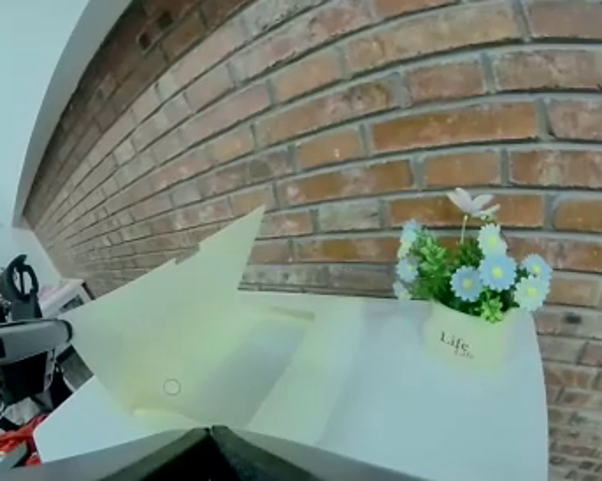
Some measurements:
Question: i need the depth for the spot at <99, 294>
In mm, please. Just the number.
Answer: 1385

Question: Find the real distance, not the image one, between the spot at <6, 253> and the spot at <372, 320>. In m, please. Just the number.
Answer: 2.771

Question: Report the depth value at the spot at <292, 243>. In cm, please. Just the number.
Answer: 56.5

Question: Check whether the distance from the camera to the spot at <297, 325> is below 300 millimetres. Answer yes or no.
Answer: No

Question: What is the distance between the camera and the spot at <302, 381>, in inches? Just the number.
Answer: 14.6

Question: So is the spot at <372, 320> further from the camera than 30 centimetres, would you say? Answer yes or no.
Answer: Yes

